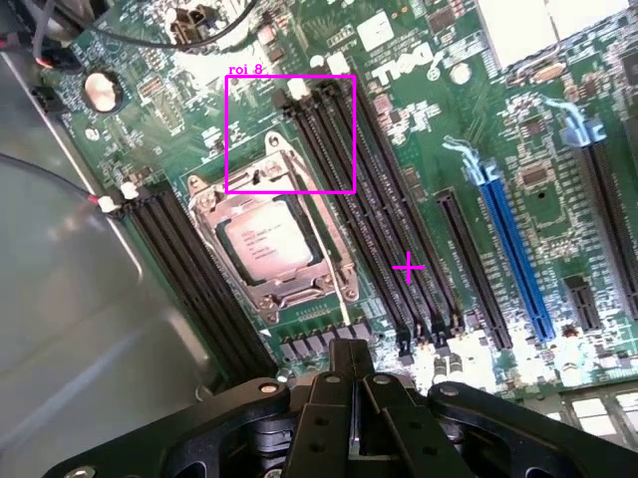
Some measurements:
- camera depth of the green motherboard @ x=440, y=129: 18.3 centimetres.
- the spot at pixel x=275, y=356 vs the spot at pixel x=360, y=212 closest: The spot at pixel x=360, y=212.
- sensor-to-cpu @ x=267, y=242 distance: 22.1 centimetres.
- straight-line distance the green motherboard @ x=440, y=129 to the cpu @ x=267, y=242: 10.7 centimetres.
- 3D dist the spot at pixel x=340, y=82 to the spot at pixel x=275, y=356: 17.7 centimetres.
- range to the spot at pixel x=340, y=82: 17.4 centimetres.
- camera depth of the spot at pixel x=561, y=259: 19.0 centimetres.
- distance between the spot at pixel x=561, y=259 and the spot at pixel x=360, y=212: 10.1 centimetres.
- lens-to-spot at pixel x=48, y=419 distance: 18.1 centimetres.
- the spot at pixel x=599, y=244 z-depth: 18.3 centimetres.
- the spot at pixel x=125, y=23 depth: 20.3 centimetres.
